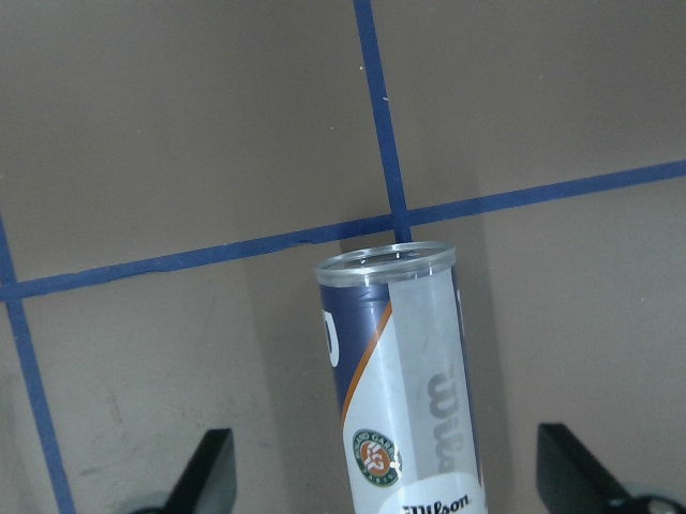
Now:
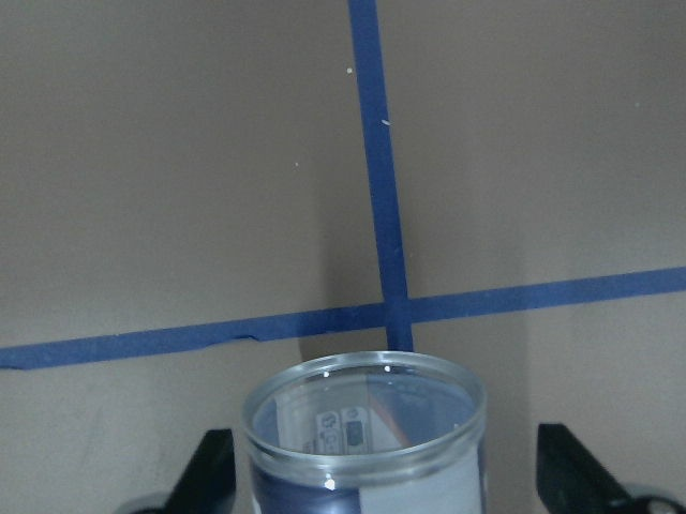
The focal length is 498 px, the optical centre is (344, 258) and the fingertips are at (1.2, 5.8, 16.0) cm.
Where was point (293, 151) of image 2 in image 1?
[328, 120]
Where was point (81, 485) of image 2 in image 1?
[206, 346]
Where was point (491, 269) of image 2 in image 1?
[458, 188]
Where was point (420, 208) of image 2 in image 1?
[410, 151]
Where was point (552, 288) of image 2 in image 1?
[498, 197]
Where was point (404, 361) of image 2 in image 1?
[408, 248]
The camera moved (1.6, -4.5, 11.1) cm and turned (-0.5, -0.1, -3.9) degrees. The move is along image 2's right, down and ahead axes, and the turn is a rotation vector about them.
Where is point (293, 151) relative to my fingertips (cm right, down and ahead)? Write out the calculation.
Match in image 1: (328, 120)
Lens distortion: small
Without the rotation = (328, 120) rotated by (0.5, 0.1, 3.9) degrees = (338, 115)
Parallax in x = 338 − 293 = 45 px
Pixels from centre = 338 − 344 = -6 px
Depth = (focal length × move right − pixels from centre × move ahead) / parallax = (498 × 1.6 − (-6) × 11.1) / 45 = (796.8 − (-66.6)) / 45 = 863.4 / 45 = 19.2 cm
Right of the camera = (x − centre x) × depth / focal length = (293 − 344) × 19.2 / 498 = -2.0 cm
Down from the camera = (y − centre y) × depth / focal length = (151 − 258) × 19.2 / 498 = -4.1 cm
Offset = (right, down, depth) − fingertips = (-2.0, -4.1, 19.2) − (1.2, 5.8, 16.0) = (-3.2, -9.9, 3.2) cm
Is that point where the fingertips would close? no
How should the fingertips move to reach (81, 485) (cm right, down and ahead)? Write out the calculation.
Match in image 1: (206, 346)
Lens distortion: small
Without the rotation = (206, 346) rotated by (0.5, 0.1, 3.9) degrees = (202, 332)
Parallax in y = 332 − 485 = -153 px
Pixels from centre = 332 − 258 = 74 px
Depth = (focal length × move down − pixels from centre × move ahead) / parallax = (498 × (-4.5) − 74 × 11.1) / (-153) = (-2241 − 821.4) / (-153) = -3062.4 / (-153) = 20.0 cm
Right of the camera = (x − centre x) × depth / focal length = (81 − 344) × 20.0 / 498 = -10.6 cm
Down from the camera = (y − centre y) × depth / focal length = (485 − 258) × 20.0 / 498 = 9.1 cm
Offset = (right, down, depth) − fingertips = (-10.6, 9.1, 20.0) − (1.2, 5.8, 16.0) = (-11.8, 3.3, 4.0) cm
Is that point where the fingertips would close? no
